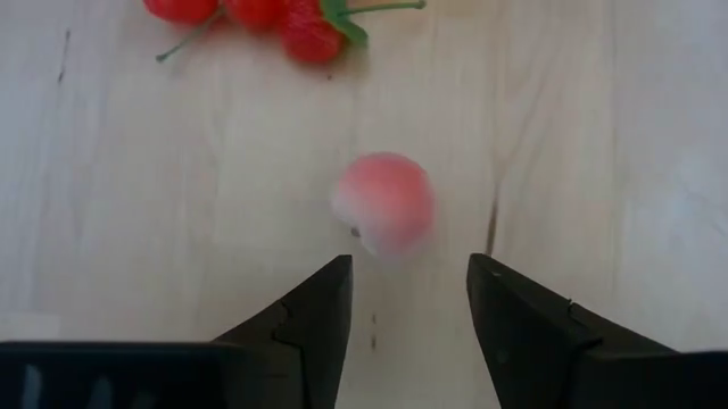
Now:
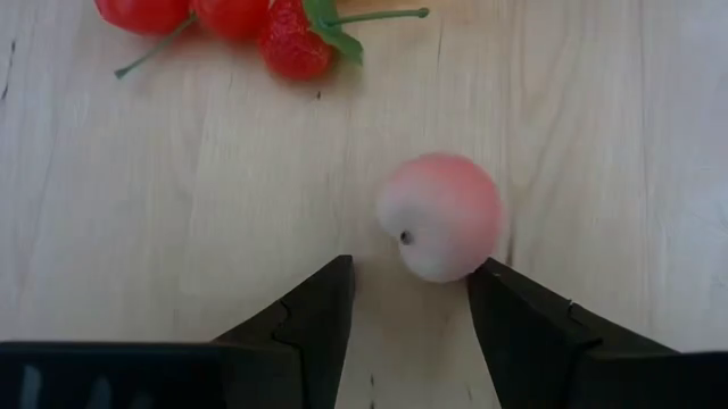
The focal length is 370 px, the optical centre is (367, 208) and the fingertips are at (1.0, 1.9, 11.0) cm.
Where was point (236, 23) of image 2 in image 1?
[258, 14]
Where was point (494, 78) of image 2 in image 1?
[481, 64]
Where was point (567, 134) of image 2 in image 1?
[543, 118]
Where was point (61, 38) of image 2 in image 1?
[111, 28]
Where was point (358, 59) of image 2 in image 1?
[365, 45]
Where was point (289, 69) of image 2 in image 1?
[304, 55]
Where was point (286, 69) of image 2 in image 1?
[301, 55]
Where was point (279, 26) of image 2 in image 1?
[296, 16]
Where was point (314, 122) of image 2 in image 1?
[324, 101]
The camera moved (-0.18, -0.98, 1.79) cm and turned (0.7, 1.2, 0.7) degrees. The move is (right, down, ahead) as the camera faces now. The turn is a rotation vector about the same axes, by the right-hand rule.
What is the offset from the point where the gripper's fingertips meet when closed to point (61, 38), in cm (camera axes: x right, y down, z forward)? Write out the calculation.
In image 1: (111, 28)
Lens distortion: small
Without the rotation = (111, 28) rotated by (-0.7, -1.2, -0.7) degrees = (99, 34)
Shift in x = 99 - 61 = 38 px
Pixels from centre = 99 - 367 = -268 px
Depth = (focal length * move right - pixels from centre * move ahead) / shift = (370 * (-0.18) - (-268) * 1.79) / 38 = (-66.6 - (-479.72)) / 38 = 413.12 / 38 = 10.9 cm
Right of the camera = (x - centre x) * depth / focal length = (61 - 367) * 10.9 / 370 = -9.0 cm
Down from the camera = (y - centre y) * depth / focal length = (38 - 208) * 10.9 / 370 = -5.0 cm
Offset = (right, down, depth) - fingertips = (-9.0, -5.0, 10.9) - (1.0, 1.9, 11.0) = (-10.0, -6.9, -0.1) cm
Would closing now pinch that exact spot? no
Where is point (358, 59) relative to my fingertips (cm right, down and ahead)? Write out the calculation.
In image 1: (365, 45)
Lens distortion: small
Without the rotation = (365, 45) rotated by (-0.7, -1.2, -0.7) degrees = (355, 50)
Shift in y = 50 - 59 = -9 px, too small to triangulate
Depth by eye ≈ 10.7 cm
Right of the camera = (x - centre x) * depth / focal length = (358 - 367) * 10.7 / 370 = -0.3 cm
Down from the camera = (y - centre y) * depth / focal length = (59 - 208) * 10.7 / 370 = -4.3 cm
Offset = (right, down, depth) - fingertips = (-0.3, -4.3, 10.7) - (1.0, 1.9, 11.0) = (-1.3, -6.2, -0.3) cm
Would closing now pinch that exact spot? no
